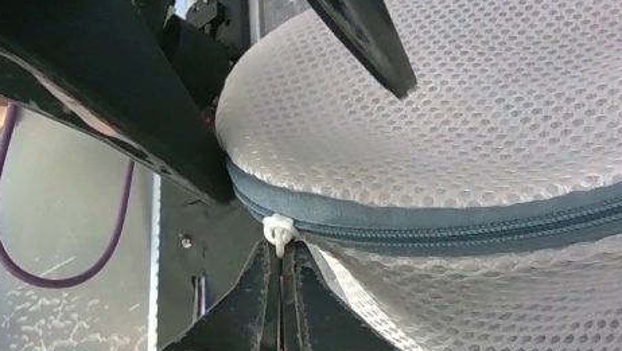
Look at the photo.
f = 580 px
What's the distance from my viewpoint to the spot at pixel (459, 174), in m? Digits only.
0.128
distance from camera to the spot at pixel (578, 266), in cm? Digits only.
12.5
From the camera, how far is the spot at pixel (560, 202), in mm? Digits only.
119
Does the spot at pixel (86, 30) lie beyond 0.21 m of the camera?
no
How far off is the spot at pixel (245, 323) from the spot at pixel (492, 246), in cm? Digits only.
5.8
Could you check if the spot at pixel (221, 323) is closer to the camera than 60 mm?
no
